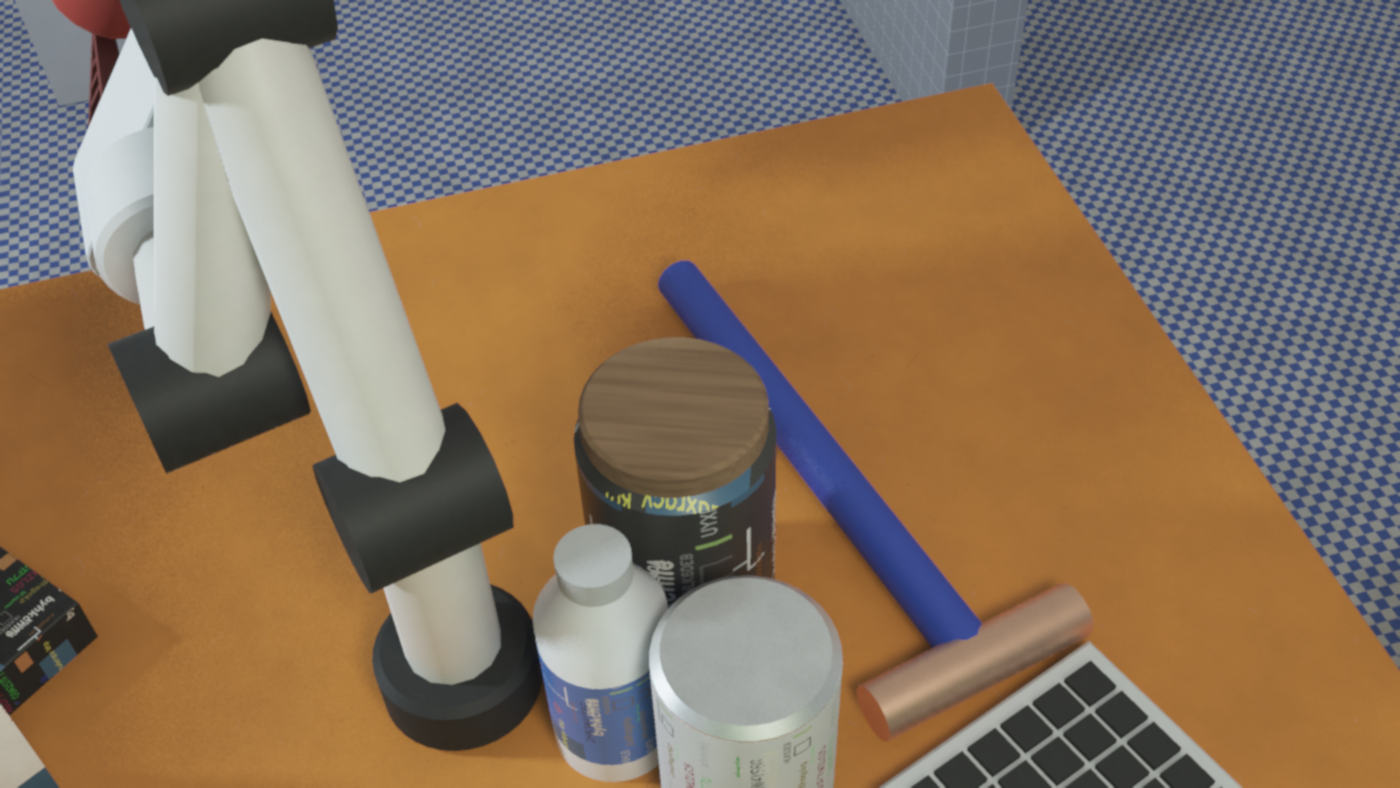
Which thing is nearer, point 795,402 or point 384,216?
point 795,402

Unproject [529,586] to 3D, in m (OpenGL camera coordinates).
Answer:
(-0.082, -0.093, -0.743)

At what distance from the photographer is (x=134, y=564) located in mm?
759

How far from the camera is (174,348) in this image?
1.905ft

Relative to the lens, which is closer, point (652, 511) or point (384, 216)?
point (652, 511)

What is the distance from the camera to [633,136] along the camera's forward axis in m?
2.157

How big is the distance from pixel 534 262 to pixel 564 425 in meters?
0.128

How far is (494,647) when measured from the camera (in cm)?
67.2

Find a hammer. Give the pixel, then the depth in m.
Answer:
(889,549), 0.721 m

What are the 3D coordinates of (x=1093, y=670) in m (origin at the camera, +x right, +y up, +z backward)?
(0.175, -0.123, -0.683)

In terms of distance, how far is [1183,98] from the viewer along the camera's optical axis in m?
2.178

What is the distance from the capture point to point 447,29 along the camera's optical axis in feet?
7.684

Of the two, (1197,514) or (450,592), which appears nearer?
(450,592)

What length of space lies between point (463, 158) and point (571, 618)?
5.297 ft

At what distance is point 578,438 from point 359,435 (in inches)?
4.14

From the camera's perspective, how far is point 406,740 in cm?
68.9

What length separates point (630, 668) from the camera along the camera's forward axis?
61.0 cm

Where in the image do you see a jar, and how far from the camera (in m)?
(681,461), 0.610 m

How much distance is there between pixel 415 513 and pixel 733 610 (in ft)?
0.420
